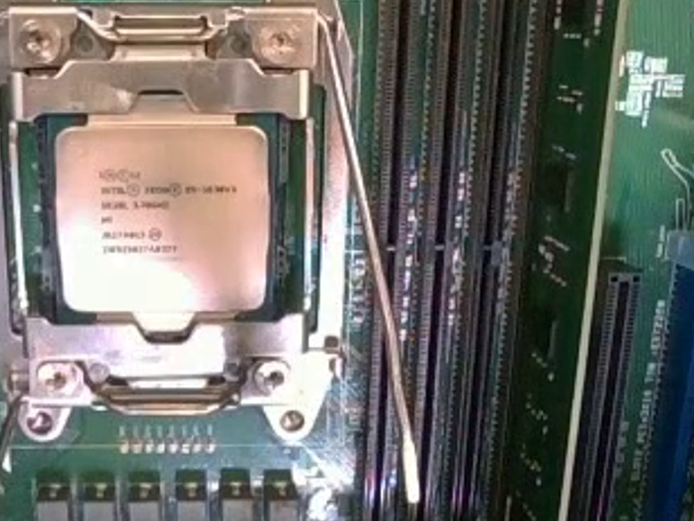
Point (460,168) sits 18.9 centimetres from the camera.
From where the picture was taken, point (614,255) is about 20.4 centimetres away.
The range from the camera to point (39,163) is 17.2 centimetres.
The cpu at (170,222) has a depth from the camera of 17.7 centimetres.
